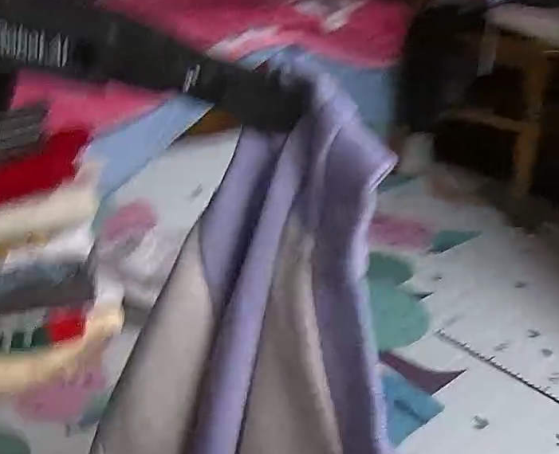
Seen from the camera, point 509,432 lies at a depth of 0.71 metres.
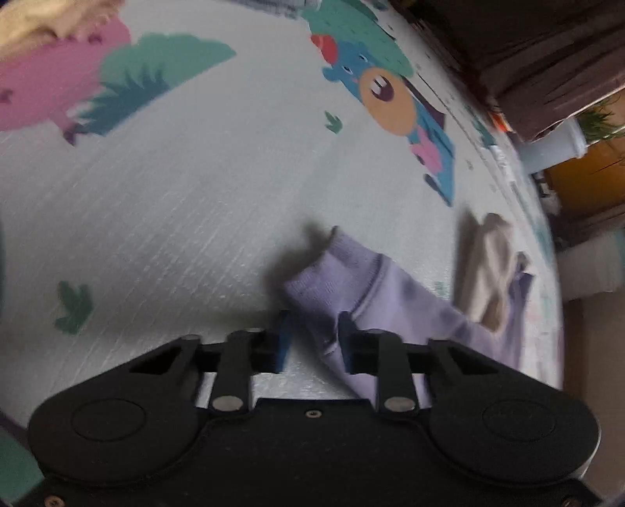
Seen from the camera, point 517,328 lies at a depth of 0.35 metres.
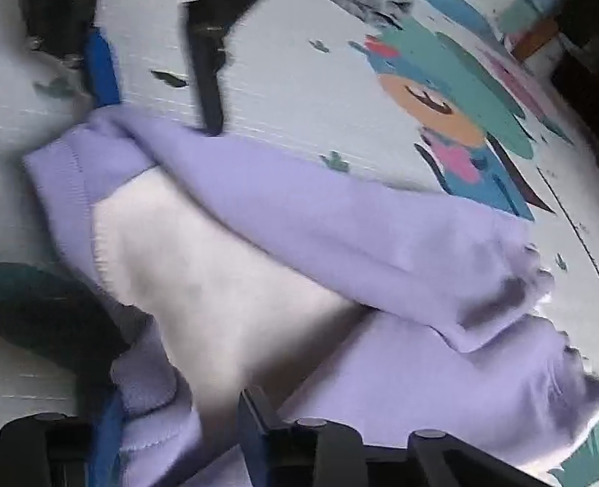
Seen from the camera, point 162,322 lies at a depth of 0.22 metres.
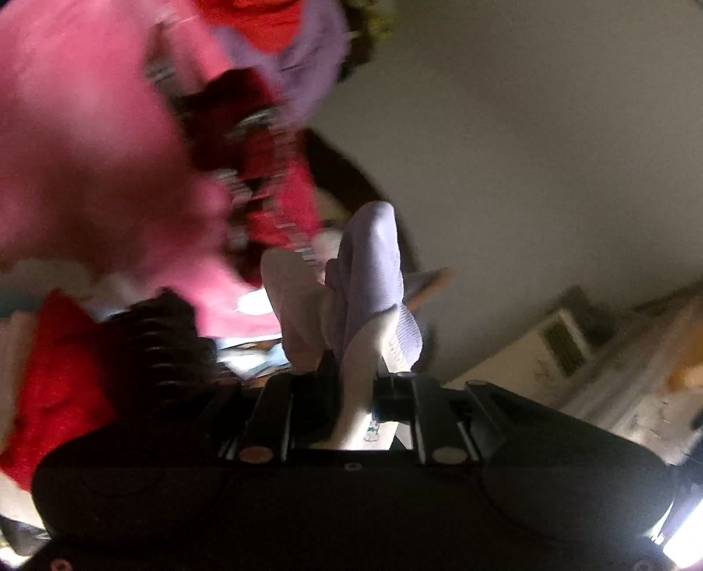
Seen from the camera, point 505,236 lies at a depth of 2.10 metres.
